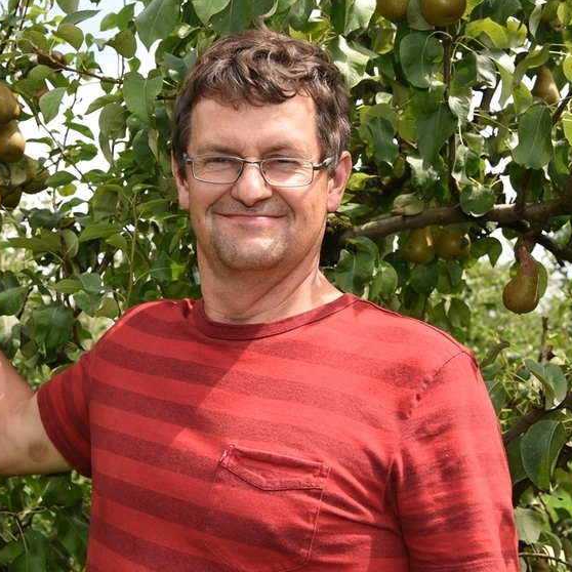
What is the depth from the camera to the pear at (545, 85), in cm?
200.6
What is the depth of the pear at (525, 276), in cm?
196.9
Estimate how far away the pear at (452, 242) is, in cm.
210.2
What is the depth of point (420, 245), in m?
2.078
